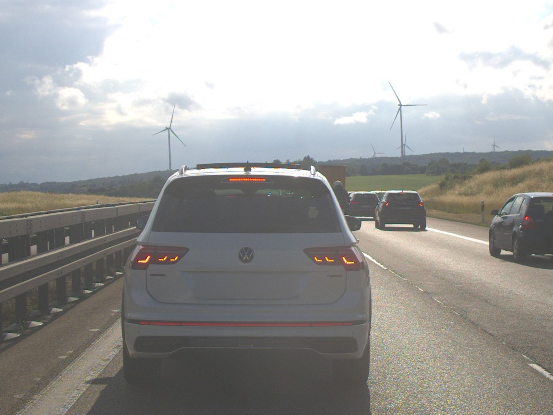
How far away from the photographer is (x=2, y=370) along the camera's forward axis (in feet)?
32.5

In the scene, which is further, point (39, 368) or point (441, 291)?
point (441, 291)

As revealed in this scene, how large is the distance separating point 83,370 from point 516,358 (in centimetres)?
377

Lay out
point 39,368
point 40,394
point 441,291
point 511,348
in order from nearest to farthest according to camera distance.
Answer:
point 40,394 → point 39,368 → point 511,348 → point 441,291

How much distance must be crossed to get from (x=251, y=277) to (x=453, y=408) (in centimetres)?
166

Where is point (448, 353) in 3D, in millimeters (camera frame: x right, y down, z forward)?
(1558, 1308, 10727)

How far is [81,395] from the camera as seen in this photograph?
856 centimetres

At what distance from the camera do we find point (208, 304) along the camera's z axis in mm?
7944

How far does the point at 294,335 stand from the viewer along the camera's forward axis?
7921 mm

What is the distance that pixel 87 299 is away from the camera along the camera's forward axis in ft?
54.9

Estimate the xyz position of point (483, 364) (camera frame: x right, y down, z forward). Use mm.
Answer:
(1784, 1342, 10237)

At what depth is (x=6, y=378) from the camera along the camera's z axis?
9.31 m

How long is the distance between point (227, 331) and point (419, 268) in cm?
1412

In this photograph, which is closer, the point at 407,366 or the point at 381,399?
the point at 381,399

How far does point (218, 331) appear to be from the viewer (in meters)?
7.84

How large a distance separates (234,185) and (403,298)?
8.02 m

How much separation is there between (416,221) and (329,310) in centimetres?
3674

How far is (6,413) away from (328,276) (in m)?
2.34

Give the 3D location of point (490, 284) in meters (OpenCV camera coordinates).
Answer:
(3.34, 1.20, 18.49)

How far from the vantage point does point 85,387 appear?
9.01m

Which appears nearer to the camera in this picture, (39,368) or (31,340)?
(39,368)

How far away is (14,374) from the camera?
31.4 ft

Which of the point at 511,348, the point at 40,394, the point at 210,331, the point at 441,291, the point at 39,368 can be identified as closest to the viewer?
the point at 210,331
